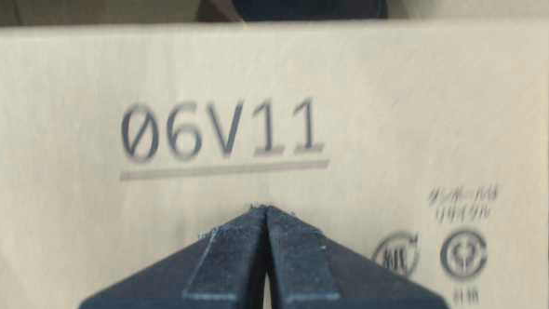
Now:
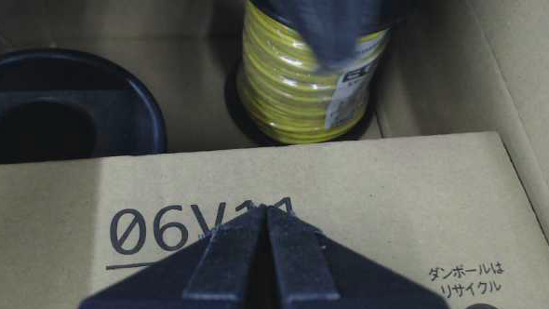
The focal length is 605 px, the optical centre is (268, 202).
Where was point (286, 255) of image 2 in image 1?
on the gripper
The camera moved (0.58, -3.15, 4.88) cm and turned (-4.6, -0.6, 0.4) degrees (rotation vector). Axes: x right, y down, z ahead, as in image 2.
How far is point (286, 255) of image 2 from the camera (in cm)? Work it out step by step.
In image 1: it moves with the camera, so can't triangulate
Estimated depth ≈ 12.2 cm
